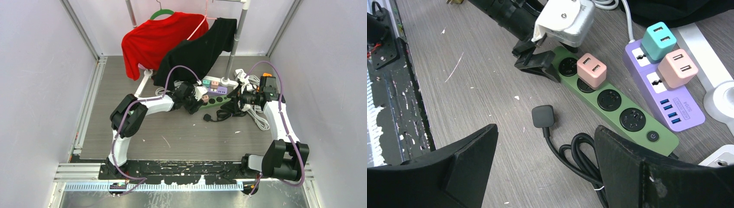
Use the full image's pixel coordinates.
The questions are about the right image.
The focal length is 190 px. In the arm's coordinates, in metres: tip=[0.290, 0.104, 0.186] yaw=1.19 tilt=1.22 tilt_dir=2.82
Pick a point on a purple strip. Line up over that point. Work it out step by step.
Purple strip: at (670, 99)
Going straight down, the gripper lands at: (563, 151)
Error right in the picture ≈ 0.161 m
Error up in the picture ≈ 0.066 m
Picture right, in the arm's axes = (cos(yaw), sin(yaw)) = (cos(1.19), sin(1.19)) = (0.372, 0.928)
Picture up, in the arm's axes = (-sin(yaw), cos(yaw)) = (-0.928, 0.372)
Move = error right × picture right + error up × picture up = 0.161 × (0.372, 0.928) + 0.066 × (-0.928, 0.372) = (-0.001, 0.174) m
Goal = tip + move = (0.290, 0.104) + (-0.001, 0.174) = (0.289, 0.278) m
Distance to move = √((-0.001)² + 0.174²) = 0.174 m
Lined up to begin with (within 0.02 m)? 0.174 ≥ 0.02, so no
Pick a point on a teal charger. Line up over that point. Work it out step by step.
Teal charger: at (659, 40)
Going straight down, the gripper lands at: (563, 151)
Error right in the picture ≈ 0.143 m
Error up in the picture ≈ 0.137 m
Picture right, in the arm's axes = (cos(yaw), sin(yaw)) = (cos(1.19), sin(1.19)) = (0.372, 0.928)
Picture up, in the arm's axes = (-sin(yaw), cos(yaw)) = (-0.928, 0.372)
Move = error right × picture right + error up × picture up = 0.143 × (0.372, 0.928) + 0.137 × (-0.928, 0.372) = (-0.074, 0.184) m
Goal = tip + move = (0.290, 0.104) + (-0.074, 0.184) = (0.216, 0.288) m
Distance to move = √((-0.074)² + 0.184²) = 0.198 m
Lined up to begin with (within 0.02 m)? 0.198 ≥ 0.02, so no
